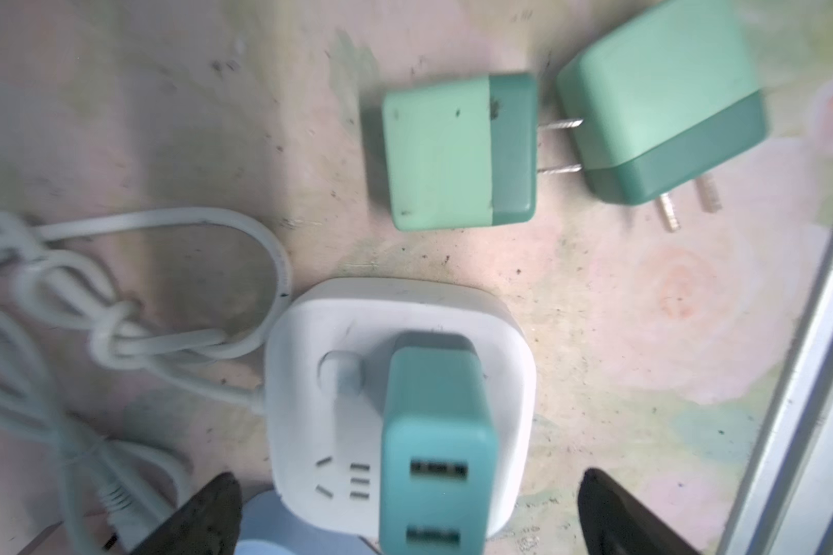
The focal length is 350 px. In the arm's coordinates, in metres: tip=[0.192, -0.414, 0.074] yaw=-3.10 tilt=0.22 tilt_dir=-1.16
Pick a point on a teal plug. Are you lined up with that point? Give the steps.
Teal plug: at (433, 429)
Spot straight below the gripper: (408, 475)
Offset right in the picture ≈ 0.006 m
Offset up in the picture ≈ 0.026 m
Picture right, in the arm's axes = (cos(yaw), sin(yaw)) = (cos(-3.10), sin(-3.10)) = (-0.999, -0.042)
Picture up, in the arm's axes = (-sin(yaw), cos(yaw)) = (0.042, -0.999)
Move = offset right × picture right + offset up × picture up = 0.006 × (-0.999, -0.042) + 0.026 × (0.042, -0.999) = (-0.005, -0.026) m
New position = tip + move = (0.192, -0.414) + (-0.005, -0.026) = (0.187, -0.440) m
Length of the move = √((-0.005)² + (-0.026)²) = 0.026 m
Lined up (within 0.02 m)? 0.026 ≥ 0.02, so no
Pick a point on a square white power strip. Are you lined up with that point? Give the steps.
Square white power strip: at (312, 377)
Spot straight below the gripper: (408, 475)
Offset right in the picture ≈ -0.036 m
Offset up in the picture ≈ 0.011 m
Picture right, in the arm's axes = (cos(yaw), sin(yaw)) = (cos(-3.10), sin(-3.10)) = (-0.999, -0.042)
Picture up, in the arm's axes = (-sin(yaw), cos(yaw)) = (0.042, -0.999)
Move = offset right × picture right + offset up × picture up = -0.036 × (-0.999, -0.042) + 0.011 × (0.042, -0.999) = (0.036, -0.009) m
New position = tip + move = (0.192, -0.414) + (0.036, -0.009) = (0.228, -0.423) m
Length of the move = √(0.036² + (-0.009)²) = 0.037 m
Lined up (within 0.02 m)? 0.037 ≥ 0.02, so no
